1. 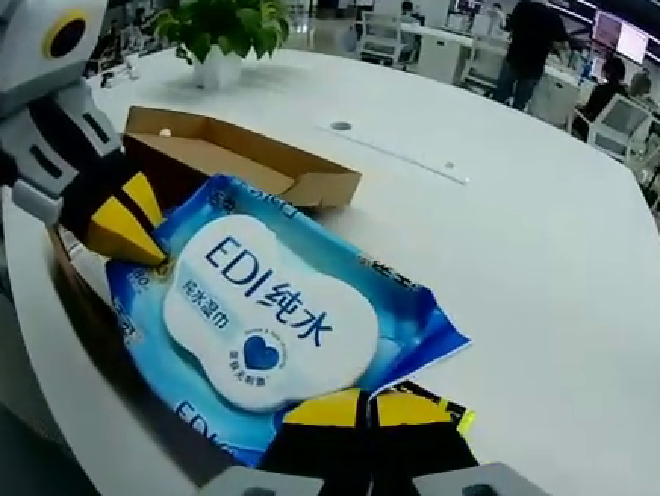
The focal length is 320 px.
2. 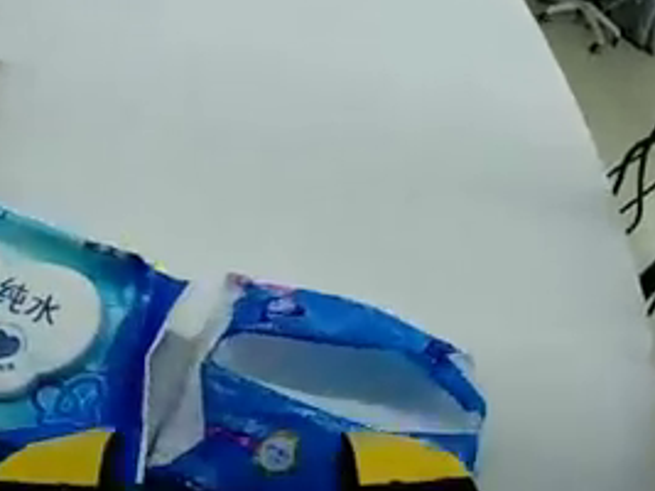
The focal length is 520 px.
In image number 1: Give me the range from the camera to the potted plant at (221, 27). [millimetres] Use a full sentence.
From the lens, the potted plant at (221, 27) is about 612 millimetres away.
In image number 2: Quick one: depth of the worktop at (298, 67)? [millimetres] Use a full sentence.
Measured from the camera, the worktop at (298, 67) is 416 millimetres away.
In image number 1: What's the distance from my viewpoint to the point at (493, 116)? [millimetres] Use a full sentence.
The point at (493, 116) has a depth from the camera of 716 millimetres.
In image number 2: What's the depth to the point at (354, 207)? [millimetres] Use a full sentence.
Relative to the camera, the point at (354, 207) sits at a depth of 331 millimetres.
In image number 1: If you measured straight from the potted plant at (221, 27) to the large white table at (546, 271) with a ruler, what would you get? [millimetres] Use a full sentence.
The potted plant at (221, 27) and the large white table at (546, 271) are 830 millimetres apart.
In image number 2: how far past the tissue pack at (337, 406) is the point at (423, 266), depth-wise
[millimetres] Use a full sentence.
The distance from the camera to the point at (423, 266) minus the distance to the tissue pack at (337, 406) comes out to 125 millimetres.
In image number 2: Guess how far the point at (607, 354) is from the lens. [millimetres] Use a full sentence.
The point at (607, 354) has a depth from the camera of 302 millimetres.
